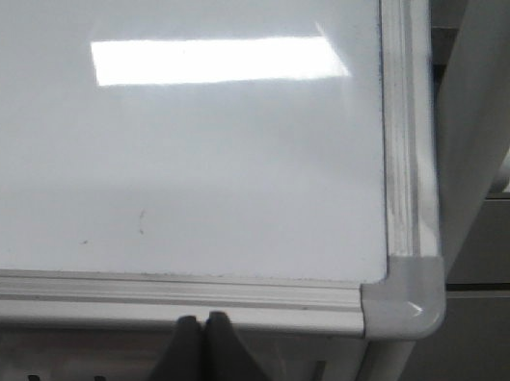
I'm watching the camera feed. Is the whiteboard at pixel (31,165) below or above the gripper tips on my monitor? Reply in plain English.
The whiteboard at pixel (31,165) appears above the gripper tips in the photo.
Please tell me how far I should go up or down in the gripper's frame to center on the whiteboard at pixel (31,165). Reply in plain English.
In the end effector frame, the vertical misalignment between the approach axis and the whiteboard at pixel (31,165) is 0.023 metres up.
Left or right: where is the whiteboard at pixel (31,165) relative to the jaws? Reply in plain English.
To center on the whiteboard at pixel (31,165), the arm must translate left.
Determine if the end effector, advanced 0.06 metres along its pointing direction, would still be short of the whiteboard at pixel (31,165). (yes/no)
yes
